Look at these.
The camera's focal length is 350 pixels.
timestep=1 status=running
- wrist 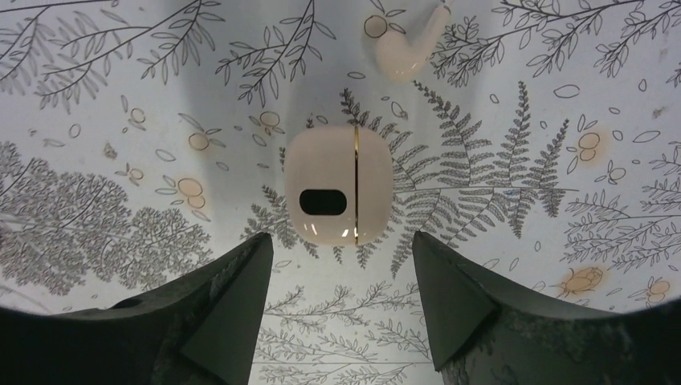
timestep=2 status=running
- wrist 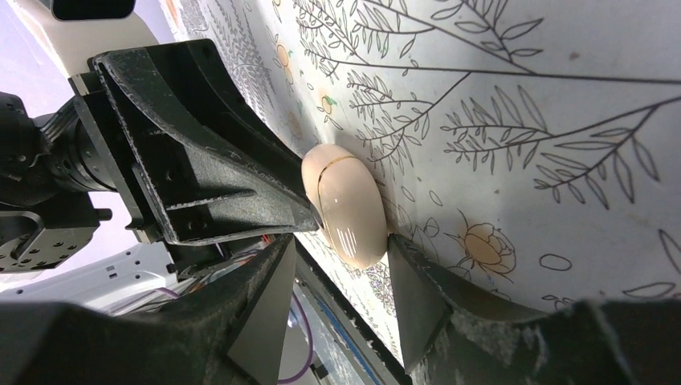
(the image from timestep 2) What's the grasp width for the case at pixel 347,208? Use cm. Approx. 2.7cm
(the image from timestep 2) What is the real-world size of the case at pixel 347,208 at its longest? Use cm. Approx. 5.6cm
